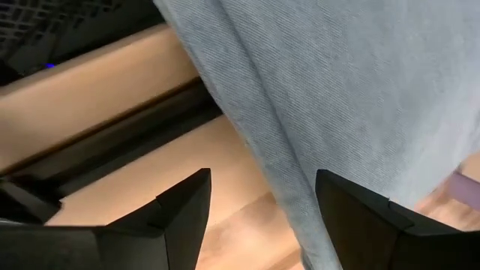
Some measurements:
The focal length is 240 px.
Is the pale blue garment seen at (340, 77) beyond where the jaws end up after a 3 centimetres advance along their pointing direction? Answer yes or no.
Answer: No.
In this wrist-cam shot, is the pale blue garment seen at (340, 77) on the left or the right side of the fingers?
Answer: right
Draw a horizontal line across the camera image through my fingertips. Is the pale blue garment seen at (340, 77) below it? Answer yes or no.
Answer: No.
